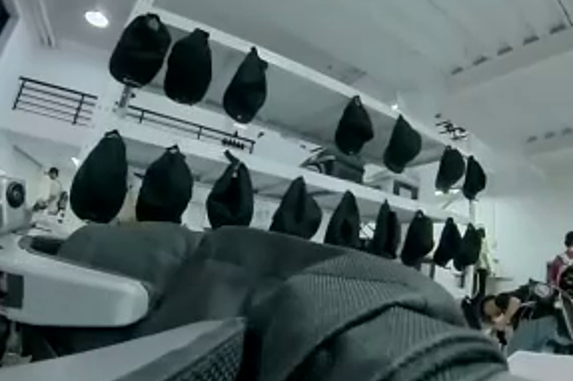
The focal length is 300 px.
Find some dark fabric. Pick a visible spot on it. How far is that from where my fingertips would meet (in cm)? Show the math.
Where the fingertips would meet: at (260, 316), depth: about 10.7 cm
Dark fabric: at (188, 74), depth: about 90.9 cm
Forward = object depth - fingertip depth = 90.9 - 10.7 = 80.2 cm
Right of the fingertips: about -28.0 cm
Down from the fingertips: about -37.5 cm
Straight-line distance = sqrt(forward^2 + right^2 + down^2) = sqrt(80.2^2 + (-28.0)^2 + (-37.5)^2) = 92.9 cm
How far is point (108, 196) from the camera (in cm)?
74.0
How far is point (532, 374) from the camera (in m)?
1.032
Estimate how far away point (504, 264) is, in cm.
409.3
